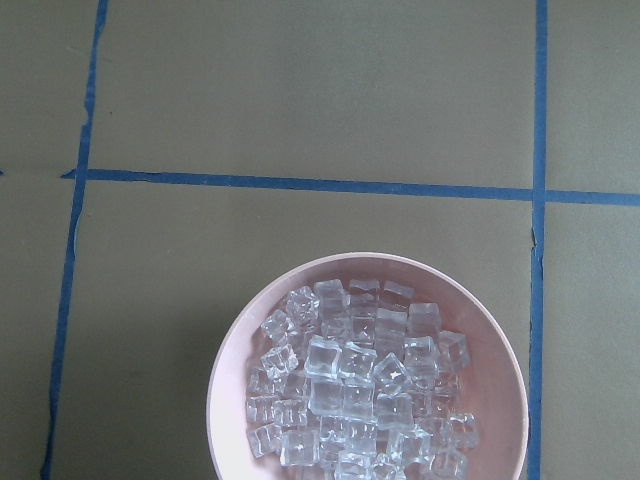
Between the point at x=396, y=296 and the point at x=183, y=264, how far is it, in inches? My estimate is 7.4 in.
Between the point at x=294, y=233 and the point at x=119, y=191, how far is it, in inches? My estimate is 6.4 in.
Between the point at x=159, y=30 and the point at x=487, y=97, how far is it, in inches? My estimate is 12.0 in.
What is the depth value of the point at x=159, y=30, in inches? Somewhere near 16.9 in.
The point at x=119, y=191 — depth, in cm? 41.7 cm or so.
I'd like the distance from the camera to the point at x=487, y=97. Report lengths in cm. I'd say 40.7 cm.
